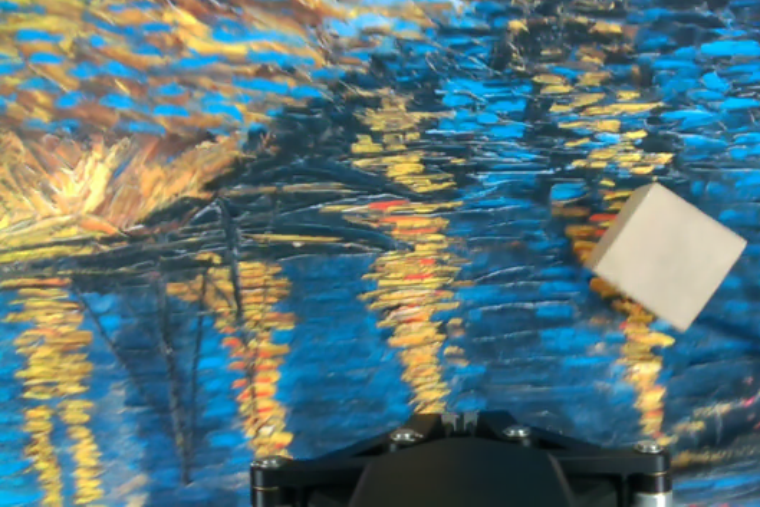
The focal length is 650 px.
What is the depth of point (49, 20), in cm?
43.4
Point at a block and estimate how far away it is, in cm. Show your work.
Pixel: (665, 254)
Endpoints: (635, 299), (696, 207)
Size in the image = √((696 - 635)² + (299 - 207)²) = 110 px
Physical size ≈ 6.0 cm
Depth = focal length · physical size / size in the image = 650 · 6.0 / 110 = 35.5 cm
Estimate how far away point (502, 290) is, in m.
0.419
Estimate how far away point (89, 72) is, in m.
0.434
